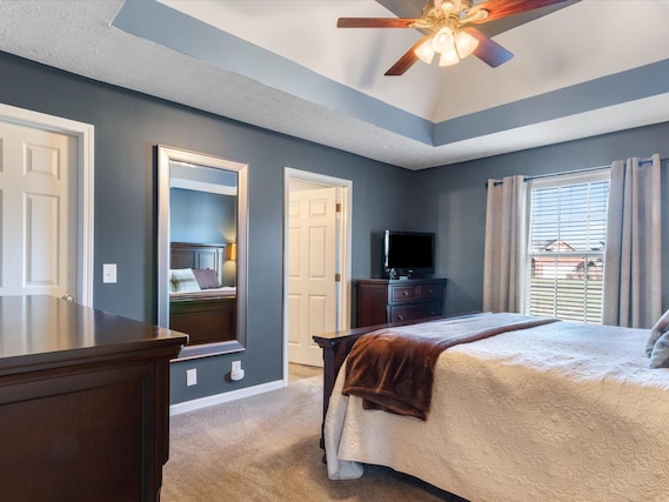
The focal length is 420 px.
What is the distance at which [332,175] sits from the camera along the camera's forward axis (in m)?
4.22

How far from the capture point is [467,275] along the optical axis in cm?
469

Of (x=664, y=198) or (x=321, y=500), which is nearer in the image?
(x=321, y=500)

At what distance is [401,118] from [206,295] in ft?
7.48

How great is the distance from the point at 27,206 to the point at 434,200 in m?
3.98

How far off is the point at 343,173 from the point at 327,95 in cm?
131

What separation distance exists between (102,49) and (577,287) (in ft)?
13.8

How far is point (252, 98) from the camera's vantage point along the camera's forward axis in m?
2.92

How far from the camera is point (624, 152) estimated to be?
3.67 m

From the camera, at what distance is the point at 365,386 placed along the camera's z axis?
6.78 ft

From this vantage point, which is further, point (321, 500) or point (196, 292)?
point (196, 292)

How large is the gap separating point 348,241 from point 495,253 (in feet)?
5.03

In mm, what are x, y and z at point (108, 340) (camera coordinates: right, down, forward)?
(-442, 175, 807)

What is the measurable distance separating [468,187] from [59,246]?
3.92 meters

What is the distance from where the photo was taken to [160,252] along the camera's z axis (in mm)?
2920

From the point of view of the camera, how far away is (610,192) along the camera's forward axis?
365 centimetres

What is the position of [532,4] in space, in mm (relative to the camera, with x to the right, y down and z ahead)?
(935, -1170, 2001)

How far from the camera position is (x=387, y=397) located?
2000mm

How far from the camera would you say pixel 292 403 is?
10.8 ft

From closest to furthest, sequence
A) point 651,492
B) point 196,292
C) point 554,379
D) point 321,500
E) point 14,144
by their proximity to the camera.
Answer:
point 651,492 → point 554,379 → point 321,500 → point 14,144 → point 196,292

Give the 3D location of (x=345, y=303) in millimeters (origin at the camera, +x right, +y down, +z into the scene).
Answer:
(108, 552, 4359)

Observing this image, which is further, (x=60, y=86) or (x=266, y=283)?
(x=266, y=283)

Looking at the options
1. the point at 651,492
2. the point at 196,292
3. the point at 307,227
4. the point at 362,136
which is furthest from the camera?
the point at 307,227
